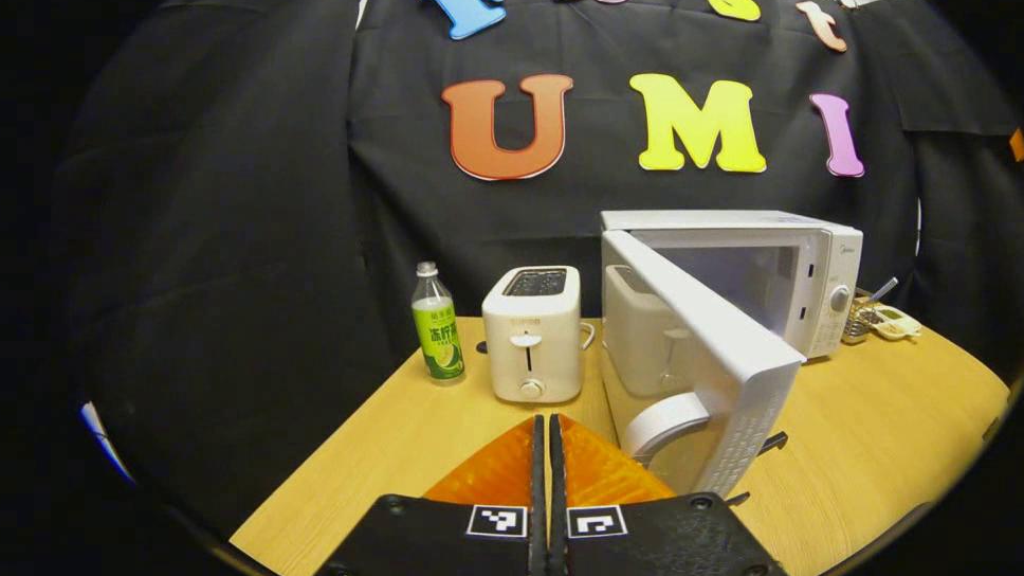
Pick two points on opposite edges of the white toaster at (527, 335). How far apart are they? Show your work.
Physical size ~ 11.3 cm
Edges: (485, 337), (579, 334)
Size in pixels = sqrt((579 - 485)**2 + (337 - 334)**2) = 94 px
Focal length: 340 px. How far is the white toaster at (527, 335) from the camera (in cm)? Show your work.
Depth = focal length * physical size / size in pixels = 340 * 11.3 / 94 = 40.9 cm
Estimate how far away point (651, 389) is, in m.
0.204
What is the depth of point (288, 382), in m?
0.539
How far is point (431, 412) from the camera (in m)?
0.392
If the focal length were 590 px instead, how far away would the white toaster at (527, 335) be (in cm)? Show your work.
Depth = focal length * physical size / size in pixels = 590 * 11.3 / 94 = 70.9 cm
